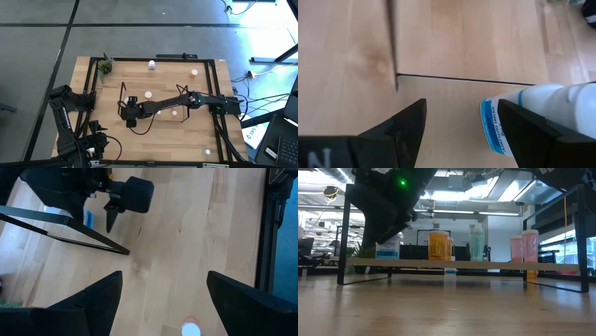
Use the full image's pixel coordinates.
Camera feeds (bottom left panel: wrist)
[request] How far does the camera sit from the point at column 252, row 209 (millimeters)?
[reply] 292
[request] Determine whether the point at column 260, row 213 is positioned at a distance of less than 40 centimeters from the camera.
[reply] Yep
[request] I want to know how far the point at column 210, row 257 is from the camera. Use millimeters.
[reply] 293
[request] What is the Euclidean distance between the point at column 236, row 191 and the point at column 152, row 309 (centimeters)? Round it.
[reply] 30
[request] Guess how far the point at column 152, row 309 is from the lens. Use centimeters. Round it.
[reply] 30
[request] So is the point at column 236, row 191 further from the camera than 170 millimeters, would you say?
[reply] Yep
